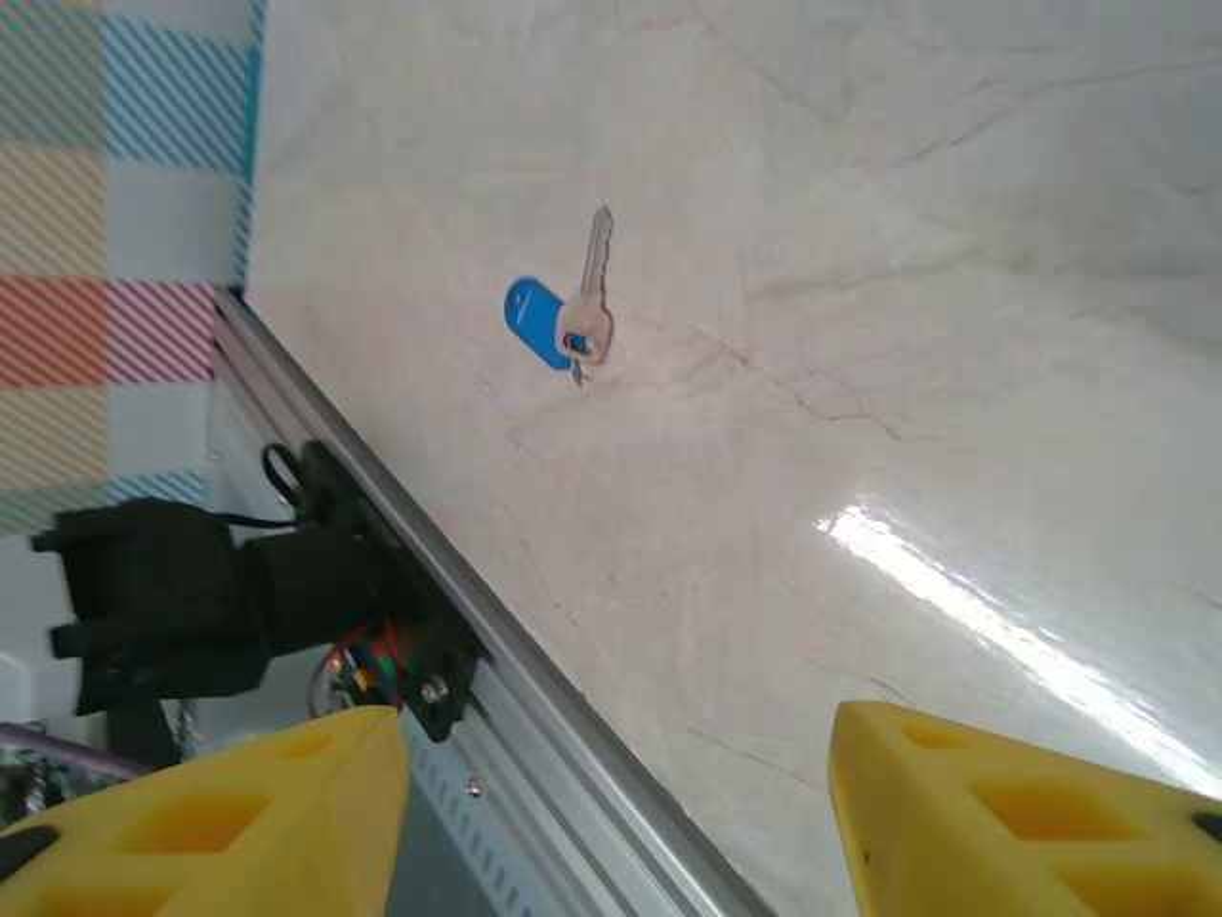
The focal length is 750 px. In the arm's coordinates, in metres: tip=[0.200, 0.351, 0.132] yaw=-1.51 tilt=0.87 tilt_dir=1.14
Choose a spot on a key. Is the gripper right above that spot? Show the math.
Key: at (583, 325)
Going straight down, the gripper lands at: (986, 575)
Offset right in the image ≈ -0.138 m
Offset up in the image ≈ 0.069 m
Image right, in the arm's axes = (cos(yaw), sin(yaw)) = (cos(-1.51), sin(-1.51)) = (0.061, -0.998)
Image up, in the arm's axes = (-sin(yaw), cos(yaw)) = (0.998, 0.061)
Move = offset right * image right + offset up * image up = -0.138 * (0.061, -0.998) + 0.069 * (0.998, 0.061) = (0.060, 0.142) m
Goal = tip + move = (0.200, 0.351) + (0.060, 0.142) = (0.260, 0.493) m
Distance to move = sqrt(0.060^2 + 0.142^2) = 0.154 m
Lined up (within 0.02 m)? 0.154 >= 0.02, so no
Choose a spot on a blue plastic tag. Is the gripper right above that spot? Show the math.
Blue plastic tag: at (531, 306)
Going straight down, the gripper lands at: (986, 575)
Offset right in the image ≈ -0.168 m
Offset up in the image ≈ 0.078 m
Image right, in the arm's axes = (cos(yaw), sin(yaw)) = (cos(-1.51), sin(-1.51)) = (0.061, -0.998)
Image up, in the arm's axes = (-sin(yaw), cos(yaw)) = (0.998, 0.061)
Move = offset right * image right + offset up * image up = -0.168 * (0.061, -0.998) + 0.078 * (0.998, 0.061) = (0.068, 0.172) m
Goal = tip + move = (0.200, 0.351) + (0.068, 0.172) = (0.268, 0.523) m
Distance to move = sqrt(0.068^2 + 0.172^2) = 0.185 m
Lined up (within 0.02 m)? 0.185 >= 0.02, so no
